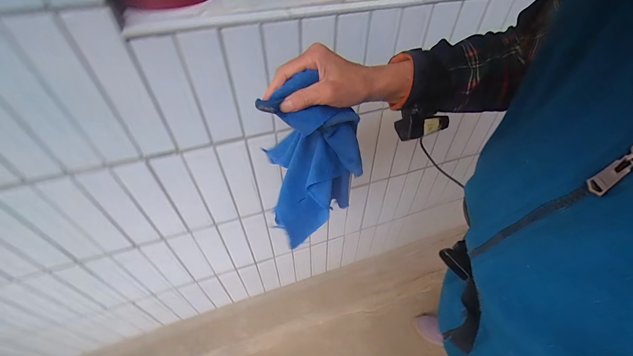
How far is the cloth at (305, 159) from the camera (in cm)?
35.6
